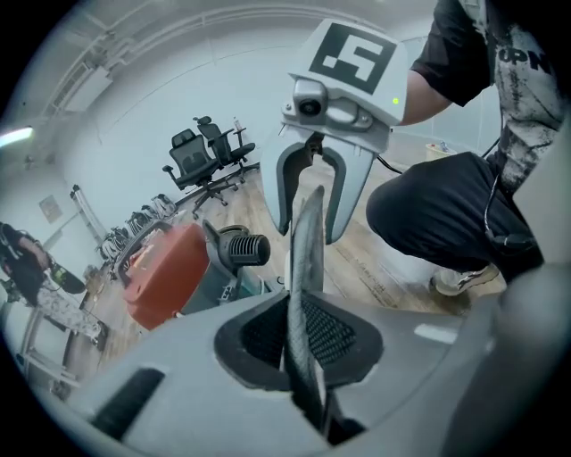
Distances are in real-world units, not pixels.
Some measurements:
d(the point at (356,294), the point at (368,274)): 0.1 m
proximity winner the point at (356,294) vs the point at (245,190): the point at (356,294)
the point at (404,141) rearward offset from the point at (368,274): 1.3 m
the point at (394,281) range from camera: 0.4 m
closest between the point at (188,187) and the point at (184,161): the point at (184,161)
